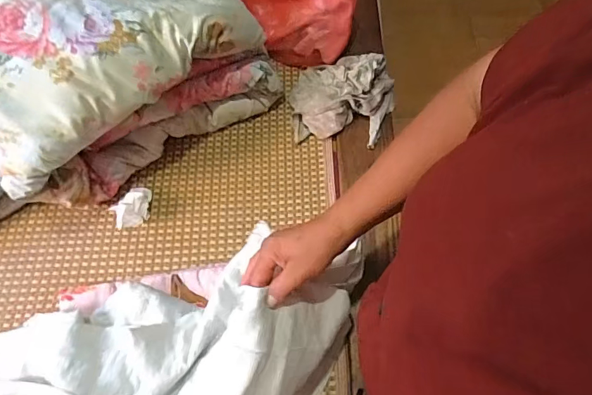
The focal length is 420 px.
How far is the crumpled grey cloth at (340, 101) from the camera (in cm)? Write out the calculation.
Endpoints: (287, 100), (393, 100)
True span ~ 19.3 cm
Apparent span = 393 - 287 = 106 px
Depth = focal length * true span / apparent span = 420 * 19.3 / 106 = 76.5 cm
